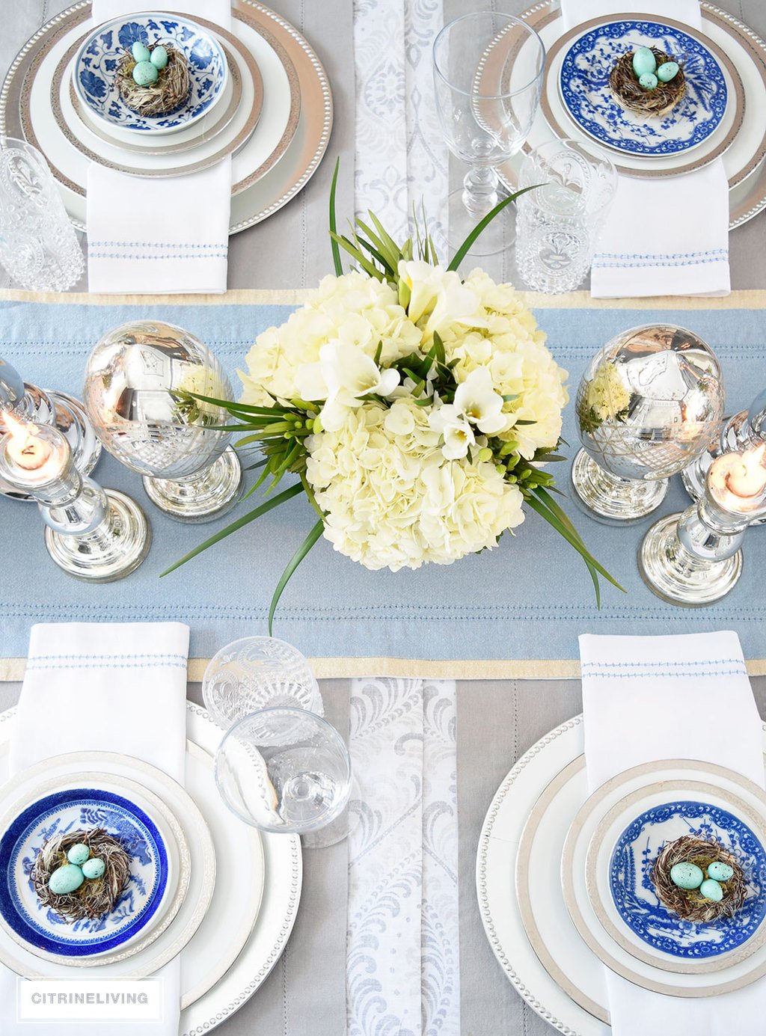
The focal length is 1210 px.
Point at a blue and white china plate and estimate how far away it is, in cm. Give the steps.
Position in the image: (631, 124)
Edge pixels: (561, 69), (725, 110)
Apparent size = √((725 − 561)² + (110 − 69)²) = 169 px
Real size ≈ 14.6 cm
Depth = focal length × real size / apparent size = 1210 × 14.6 / 169 = 104.5 cm
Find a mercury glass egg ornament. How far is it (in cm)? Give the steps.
Position in the image: (164, 416)
Edge pixels: (120, 326), (214, 517)
Apparent size = √((214 − 120)² + (517 − 326)²) = 213 px
Real size ≈ 15.1 cm
Depth = focal length × real size / apparent size = 1210 × 15.1 / 213 = 85.8 cm
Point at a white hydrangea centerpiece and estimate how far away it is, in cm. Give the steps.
Position in the image: (408, 407)
Edge pixels: (333, 183), (597, 594)
Apparent size = √((597 − 333)² + (594 − 183)²) = 488 px
Real size ≈ 30.2 cm
Depth = focal length × real size / apparent size = 1210 × 30.2 / 488 = 74.9 cm
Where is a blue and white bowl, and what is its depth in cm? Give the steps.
Position in the image: (149, 34)
Edge pixels: (72, 72), (226, 66)
Apparent size = √((226 − 72)² + (72 − 66)²) = 154 px
Real size ≈ 13.0 cm
Depth = focal length × real size / apparent size = 1210 × 13.0 / 154 = 102.1 cm
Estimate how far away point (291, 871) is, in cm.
86.9
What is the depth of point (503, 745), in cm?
91.6
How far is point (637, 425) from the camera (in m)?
0.862
